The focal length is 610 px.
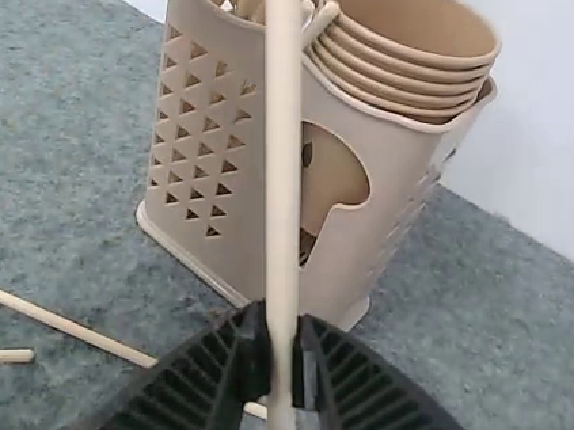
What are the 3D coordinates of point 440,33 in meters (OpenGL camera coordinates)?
(0.070, 0.083, -0.278)

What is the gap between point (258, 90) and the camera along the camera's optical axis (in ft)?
0.90

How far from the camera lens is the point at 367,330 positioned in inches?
14.47

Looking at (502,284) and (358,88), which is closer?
(358,88)

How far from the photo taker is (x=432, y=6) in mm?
277

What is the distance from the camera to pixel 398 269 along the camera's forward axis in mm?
408

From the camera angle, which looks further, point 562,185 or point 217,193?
point 562,185

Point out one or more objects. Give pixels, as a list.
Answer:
- single wooden chopstick (281, 90)

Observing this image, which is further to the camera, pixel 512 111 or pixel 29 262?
pixel 512 111

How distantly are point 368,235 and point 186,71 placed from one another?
0.12 meters

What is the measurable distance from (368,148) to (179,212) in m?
0.14

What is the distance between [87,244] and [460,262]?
245 mm

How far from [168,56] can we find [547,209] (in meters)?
0.30

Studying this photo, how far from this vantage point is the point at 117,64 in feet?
1.60

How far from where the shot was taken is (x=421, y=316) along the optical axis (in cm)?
38.4

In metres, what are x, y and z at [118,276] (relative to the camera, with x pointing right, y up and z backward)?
(-0.094, -0.034, -0.349)

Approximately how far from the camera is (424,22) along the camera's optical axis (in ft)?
0.92

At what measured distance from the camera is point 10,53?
467 mm
